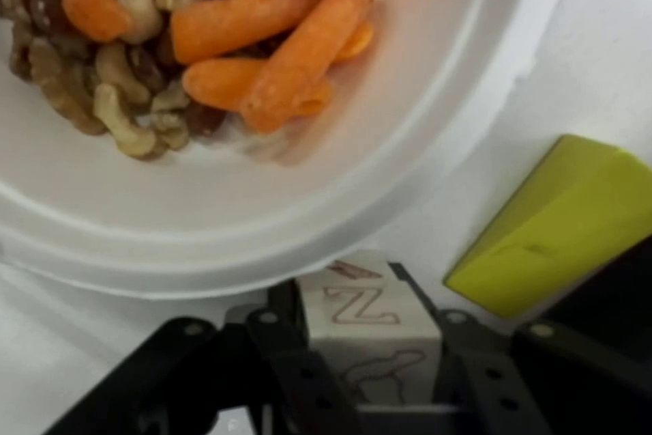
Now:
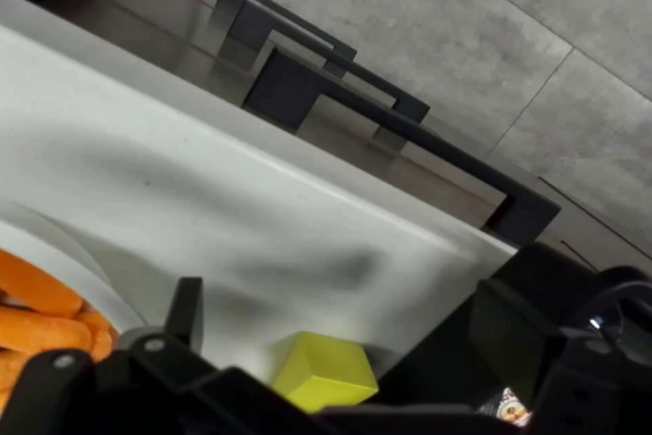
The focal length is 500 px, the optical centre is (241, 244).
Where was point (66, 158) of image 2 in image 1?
out of view
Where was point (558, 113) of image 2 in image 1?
hidden
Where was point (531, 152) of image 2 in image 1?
hidden
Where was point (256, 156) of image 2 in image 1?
out of view
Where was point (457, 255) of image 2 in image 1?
out of view
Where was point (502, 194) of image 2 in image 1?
out of view
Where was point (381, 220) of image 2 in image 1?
out of view
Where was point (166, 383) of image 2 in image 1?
on the gripper
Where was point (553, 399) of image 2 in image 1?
on the gripper
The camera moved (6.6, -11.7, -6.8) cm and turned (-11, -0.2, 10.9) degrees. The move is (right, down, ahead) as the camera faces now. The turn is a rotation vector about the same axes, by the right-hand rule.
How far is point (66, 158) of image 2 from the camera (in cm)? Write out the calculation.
In image 1: out of view, so can't triangulate
Estimated depth ≈ 16.2 cm
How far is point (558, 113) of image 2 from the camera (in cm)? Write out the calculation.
In image 1: hidden, so can't triangulate
Estimated depth ≈ 103.1 cm
